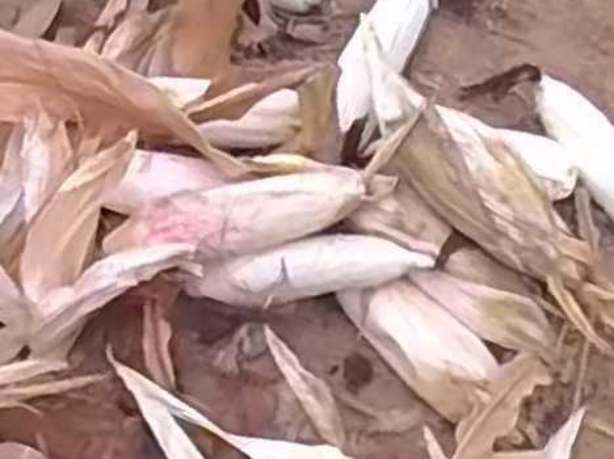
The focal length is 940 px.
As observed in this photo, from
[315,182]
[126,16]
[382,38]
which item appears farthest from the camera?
[126,16]

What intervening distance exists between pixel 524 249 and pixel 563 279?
0.129ft

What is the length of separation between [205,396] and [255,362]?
48mm

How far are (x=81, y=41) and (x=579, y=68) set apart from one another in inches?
19.21

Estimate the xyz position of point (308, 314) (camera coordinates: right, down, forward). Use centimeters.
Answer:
(0.2, 7.4, 82.9)

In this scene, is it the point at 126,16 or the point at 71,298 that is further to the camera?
the point at 126,16

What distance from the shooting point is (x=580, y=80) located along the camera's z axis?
887mm

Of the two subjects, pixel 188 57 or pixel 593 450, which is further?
pixel 188 57

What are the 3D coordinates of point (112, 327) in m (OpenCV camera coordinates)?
(-0.168, 0.085, 0.835)

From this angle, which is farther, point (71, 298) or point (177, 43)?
point (177, 43)

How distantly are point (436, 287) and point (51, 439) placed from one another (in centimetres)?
34.8

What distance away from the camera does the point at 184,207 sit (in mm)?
778

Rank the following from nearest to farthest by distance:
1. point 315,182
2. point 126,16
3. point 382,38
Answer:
point 315,182
point 382,38
point 126,16

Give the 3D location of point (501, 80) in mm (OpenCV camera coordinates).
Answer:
(184, -141, 880)

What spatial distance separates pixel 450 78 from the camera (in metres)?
0.927

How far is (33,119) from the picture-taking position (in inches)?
32.88

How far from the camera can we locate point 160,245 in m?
0.756

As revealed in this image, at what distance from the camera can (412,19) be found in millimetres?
917

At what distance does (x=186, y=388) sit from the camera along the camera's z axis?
77.7 cm

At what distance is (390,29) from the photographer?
89.9 cm

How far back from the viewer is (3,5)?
1.077m

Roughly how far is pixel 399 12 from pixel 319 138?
195 millimetres

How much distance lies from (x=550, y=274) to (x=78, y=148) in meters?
0.419
